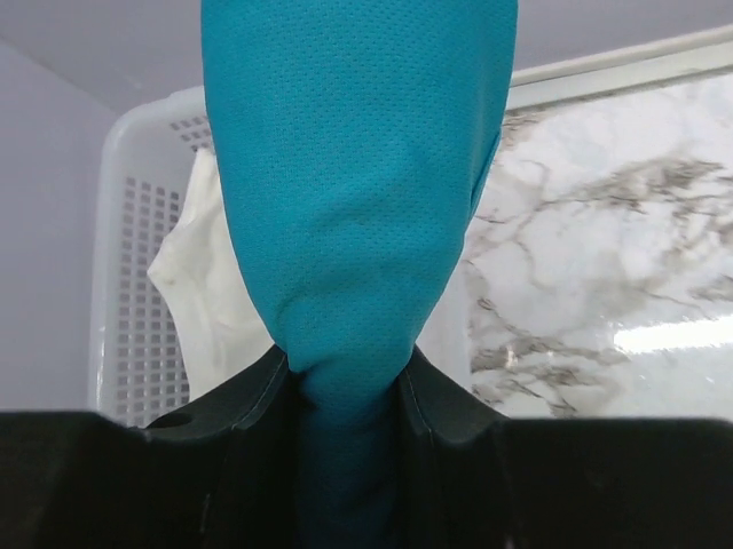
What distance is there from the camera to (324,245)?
3.51 inches

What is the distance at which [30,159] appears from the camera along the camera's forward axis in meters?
0.319

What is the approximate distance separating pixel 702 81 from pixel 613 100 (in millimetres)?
64

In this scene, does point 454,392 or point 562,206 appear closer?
point 454,392

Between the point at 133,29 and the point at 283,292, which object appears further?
the point at 133,29

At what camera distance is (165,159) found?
14.63 inches

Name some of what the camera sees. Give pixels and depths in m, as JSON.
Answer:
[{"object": "white basket", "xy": [132, 286], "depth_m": 0.352}, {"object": "teal t-shirt", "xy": [355, 195], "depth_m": 0.087}]

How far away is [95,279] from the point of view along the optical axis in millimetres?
334

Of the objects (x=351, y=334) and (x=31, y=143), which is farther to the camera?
(x=31, y=143)

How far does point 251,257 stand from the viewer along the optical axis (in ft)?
0.317

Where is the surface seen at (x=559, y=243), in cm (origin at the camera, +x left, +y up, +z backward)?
(-15.1, 2.9, -35.5)

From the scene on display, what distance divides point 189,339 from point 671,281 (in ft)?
1.193

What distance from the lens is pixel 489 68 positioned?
0.322ft

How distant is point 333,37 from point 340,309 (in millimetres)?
53

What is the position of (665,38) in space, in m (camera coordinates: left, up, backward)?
(-0.239, 0.195, -0.358)

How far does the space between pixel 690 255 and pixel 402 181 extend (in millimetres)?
335

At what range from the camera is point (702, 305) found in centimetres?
32.4

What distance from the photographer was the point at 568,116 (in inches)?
14.45
